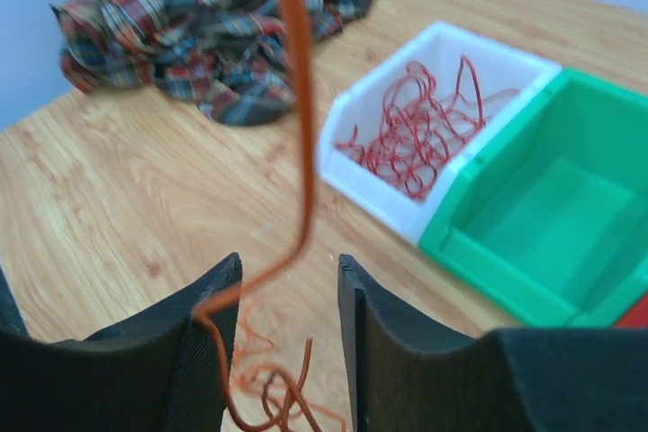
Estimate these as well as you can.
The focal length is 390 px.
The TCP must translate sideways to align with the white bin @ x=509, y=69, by 18 cm right.
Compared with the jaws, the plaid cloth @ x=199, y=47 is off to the left.
